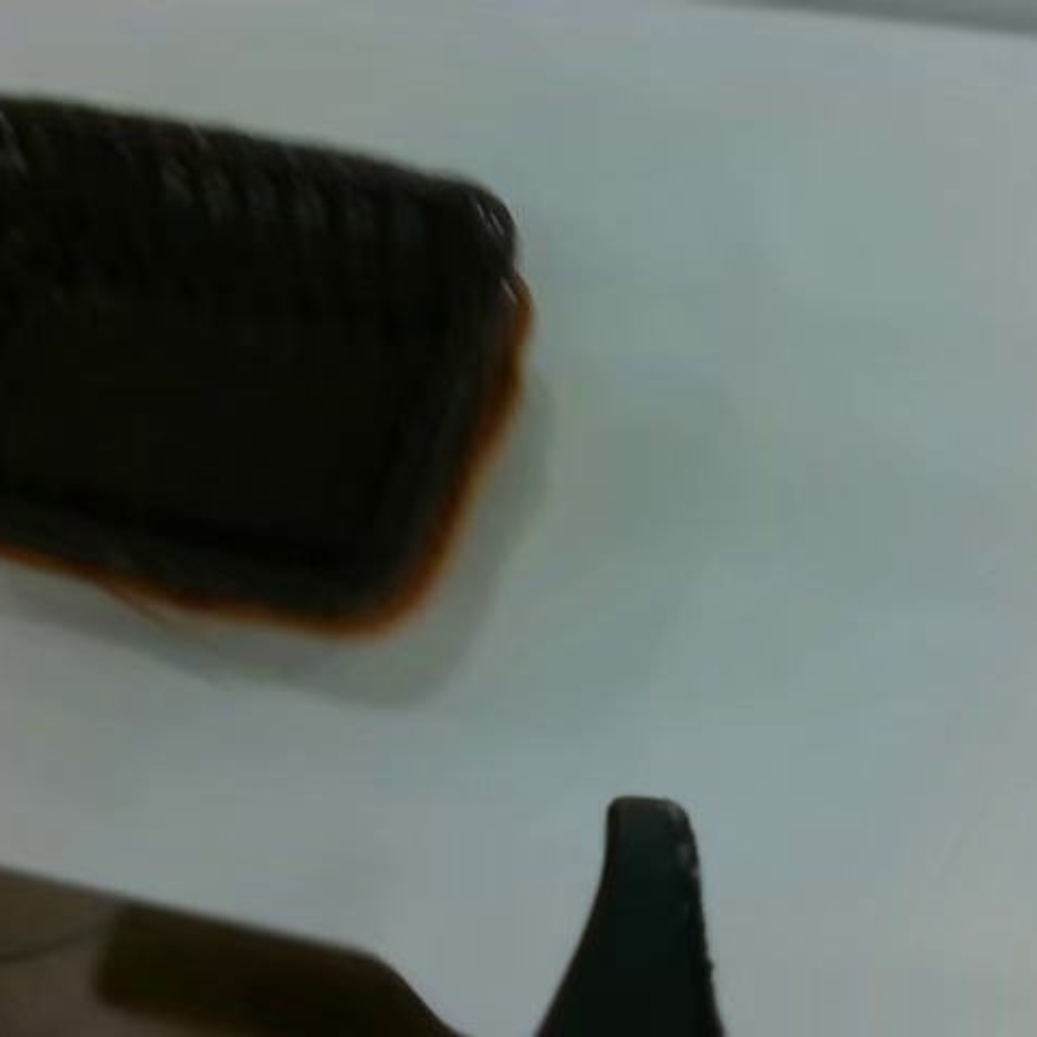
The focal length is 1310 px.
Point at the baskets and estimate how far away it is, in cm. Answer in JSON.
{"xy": [169, 368], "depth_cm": 65.4}
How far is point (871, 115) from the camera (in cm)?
69.5
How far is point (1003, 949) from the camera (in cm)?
52.6
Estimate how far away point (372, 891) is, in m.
0.556
